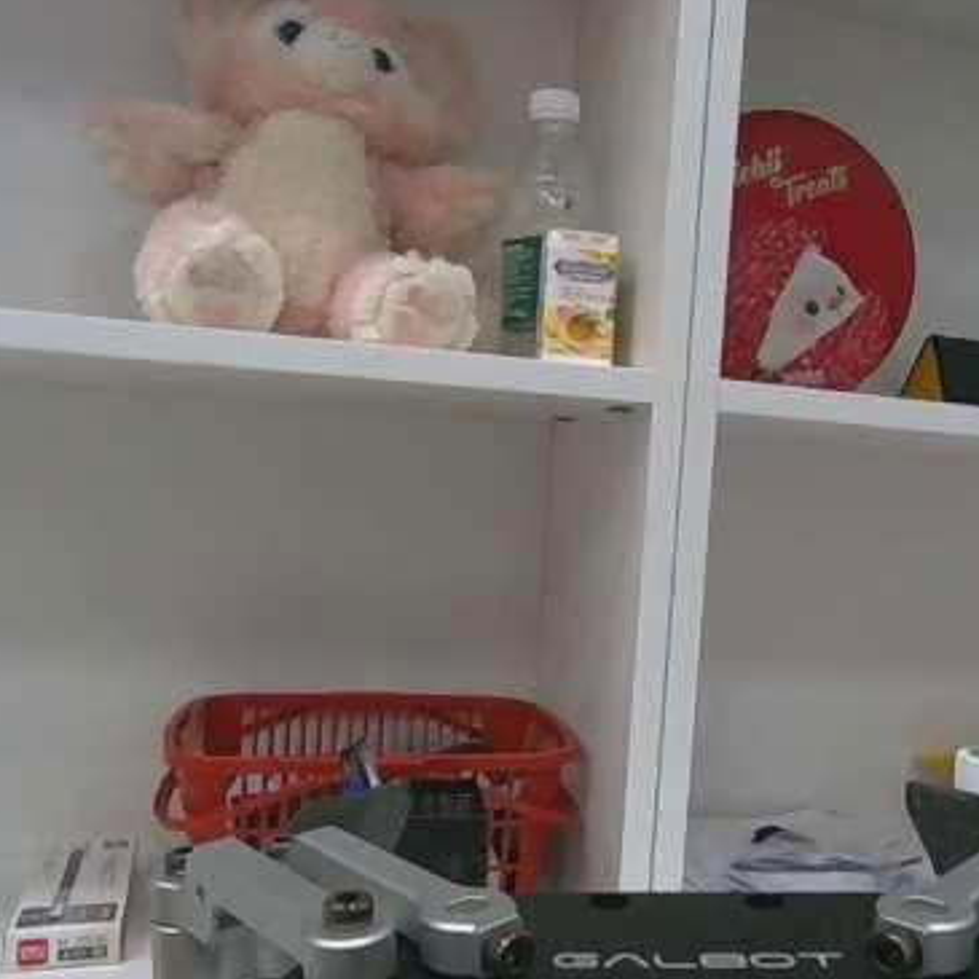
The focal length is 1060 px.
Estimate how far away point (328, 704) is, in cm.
75.4
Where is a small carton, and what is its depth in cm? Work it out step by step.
Pixel: (65, 926)
Endpoints: (17, 905), (124, 905)
Span in pixels = 124 - 17 = 107 px
Physical span ≈ 5.7 cm
Distance from the camera = focal length · physical span / span in pixels = 1060 · 5.7 / 107 = 56.5 cm
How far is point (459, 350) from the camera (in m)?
0.587
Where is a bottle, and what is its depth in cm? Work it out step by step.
Pixel: (553, 197)
Endpoints: (502, 222), (599, 222)
Span in pixels = 599 - 502 = 97 px
Physical span ≈ 6.1 cm
Distance from the camera = focal length · physical span / span in pixels = 1060 · 6.1 / 97 = 66.7 cm
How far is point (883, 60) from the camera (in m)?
0.846
